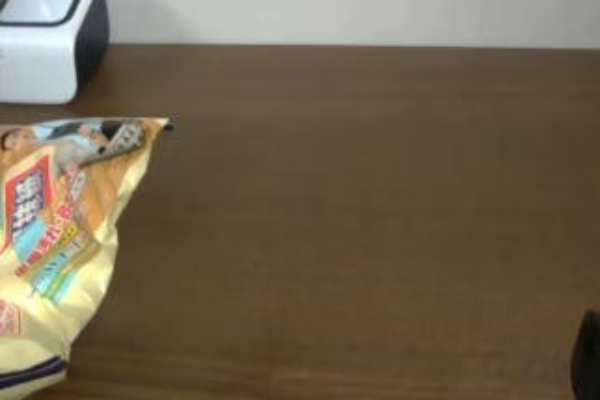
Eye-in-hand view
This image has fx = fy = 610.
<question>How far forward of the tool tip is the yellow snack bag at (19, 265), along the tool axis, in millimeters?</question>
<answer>About 177 mm.</answer>
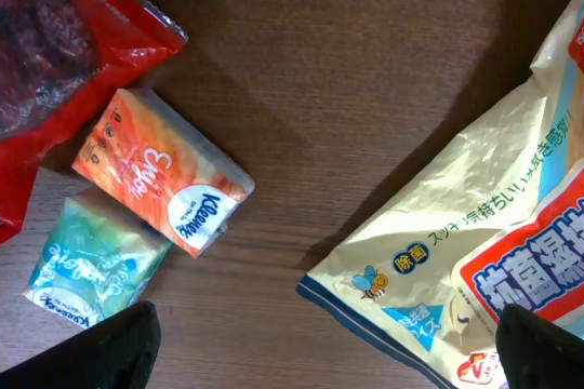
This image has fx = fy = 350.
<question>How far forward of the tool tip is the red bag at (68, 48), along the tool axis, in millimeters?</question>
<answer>About 86 mm.</answer>
